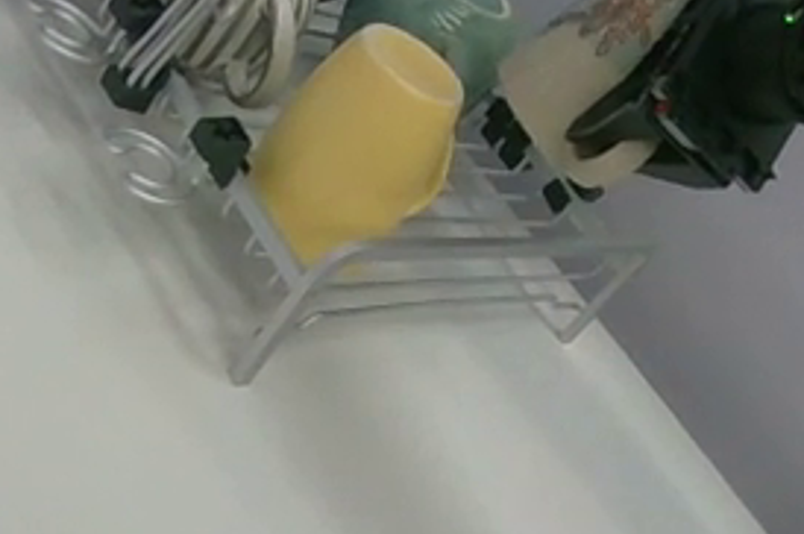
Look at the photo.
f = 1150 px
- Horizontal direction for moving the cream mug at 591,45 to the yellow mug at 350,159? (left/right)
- left
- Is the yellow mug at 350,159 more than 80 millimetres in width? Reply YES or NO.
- YES
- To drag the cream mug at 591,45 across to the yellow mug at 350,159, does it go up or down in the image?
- down
